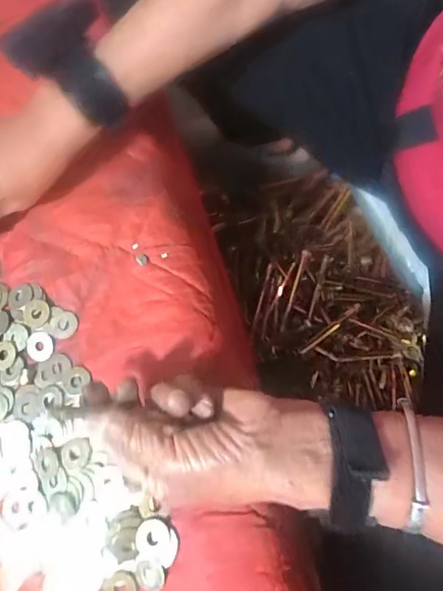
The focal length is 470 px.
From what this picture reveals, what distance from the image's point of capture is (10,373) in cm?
38.5

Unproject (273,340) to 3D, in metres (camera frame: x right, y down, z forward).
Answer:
(0.063, 0.043, 0.601)

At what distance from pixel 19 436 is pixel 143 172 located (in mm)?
227

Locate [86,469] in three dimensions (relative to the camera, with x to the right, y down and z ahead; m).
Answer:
(-0.096, 0.115, 0.360)

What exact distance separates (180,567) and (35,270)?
24.0 centimetres

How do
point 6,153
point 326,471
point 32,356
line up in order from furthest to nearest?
1. point 32,356
2. point 6,153
3. point 326,471

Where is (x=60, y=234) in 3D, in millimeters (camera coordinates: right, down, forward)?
(-138, -59, 395)

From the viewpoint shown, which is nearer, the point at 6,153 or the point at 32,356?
the point at 6,153

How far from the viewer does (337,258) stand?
2.116 ft

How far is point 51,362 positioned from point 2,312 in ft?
0.20

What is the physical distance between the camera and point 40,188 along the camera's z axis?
1.145ft

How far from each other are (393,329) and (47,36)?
0.54 metres

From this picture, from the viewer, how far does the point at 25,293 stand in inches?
15.29

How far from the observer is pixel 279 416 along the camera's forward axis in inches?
11.69

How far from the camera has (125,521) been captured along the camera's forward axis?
1.149 feet

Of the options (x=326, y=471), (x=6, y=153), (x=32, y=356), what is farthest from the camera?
(x=32, y=356)

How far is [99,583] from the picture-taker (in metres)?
0.35

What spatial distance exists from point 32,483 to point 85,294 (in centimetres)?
13.7

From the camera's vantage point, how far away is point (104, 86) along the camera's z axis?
1.050 ft

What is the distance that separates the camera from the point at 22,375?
1.258 ft

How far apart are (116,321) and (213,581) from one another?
0.601 ft
